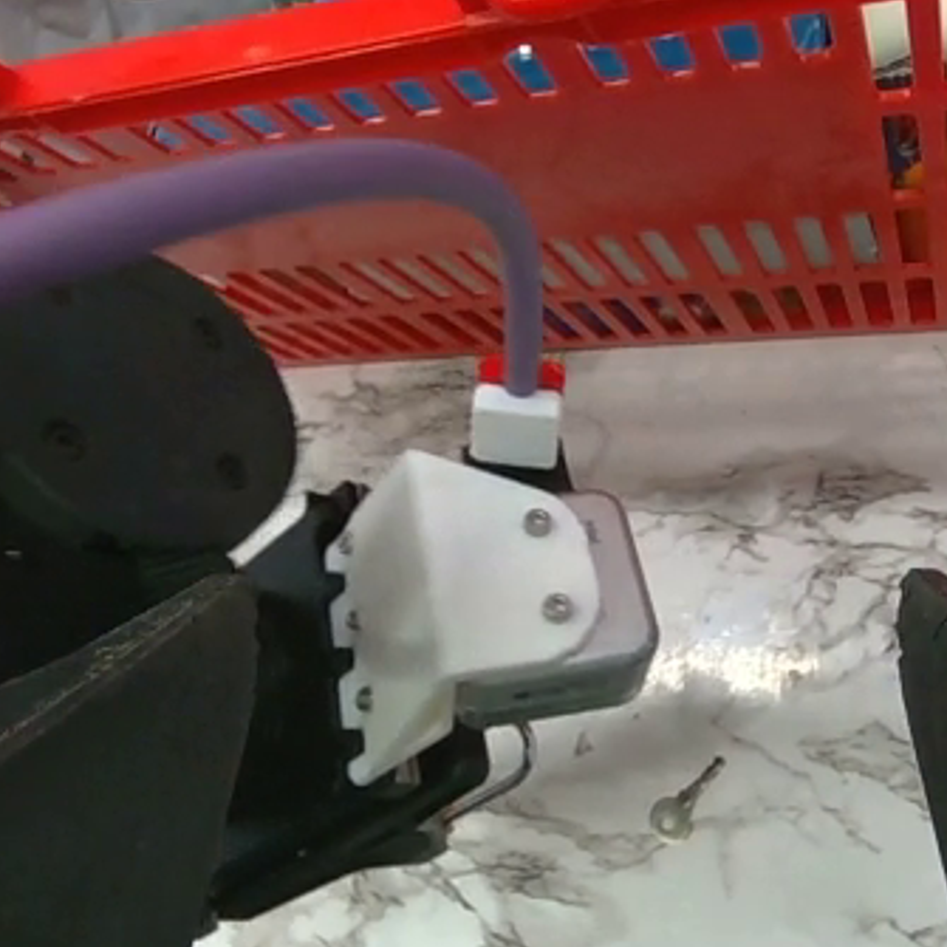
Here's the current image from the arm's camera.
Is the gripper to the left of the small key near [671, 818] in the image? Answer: yep
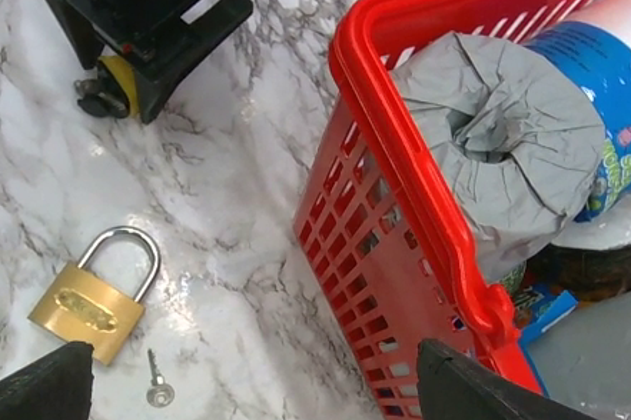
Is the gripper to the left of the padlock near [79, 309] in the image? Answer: nope
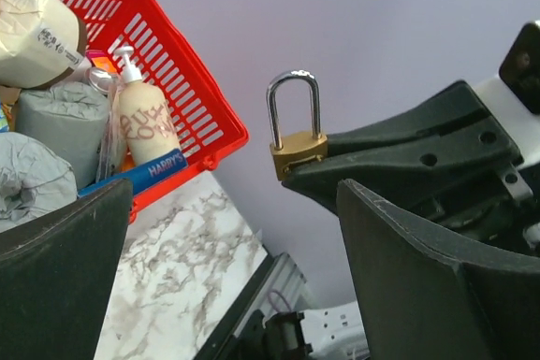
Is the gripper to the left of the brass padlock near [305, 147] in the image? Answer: yep
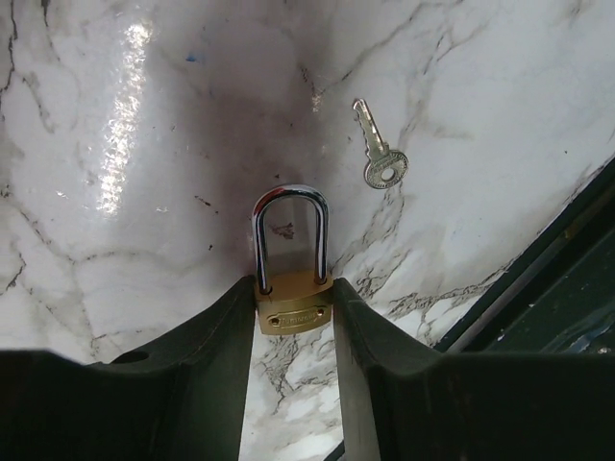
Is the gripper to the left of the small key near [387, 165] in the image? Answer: yep
